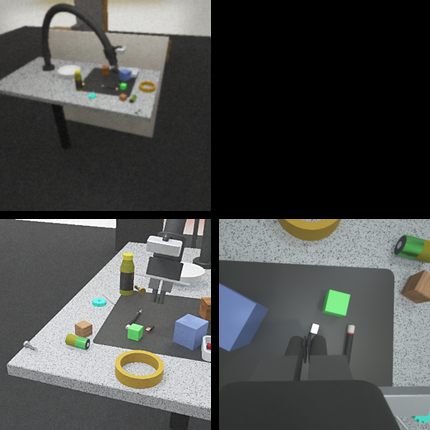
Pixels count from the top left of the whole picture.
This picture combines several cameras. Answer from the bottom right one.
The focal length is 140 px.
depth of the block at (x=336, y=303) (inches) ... 7.0
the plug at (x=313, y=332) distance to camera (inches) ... 7.5
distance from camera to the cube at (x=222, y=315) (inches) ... 5.2
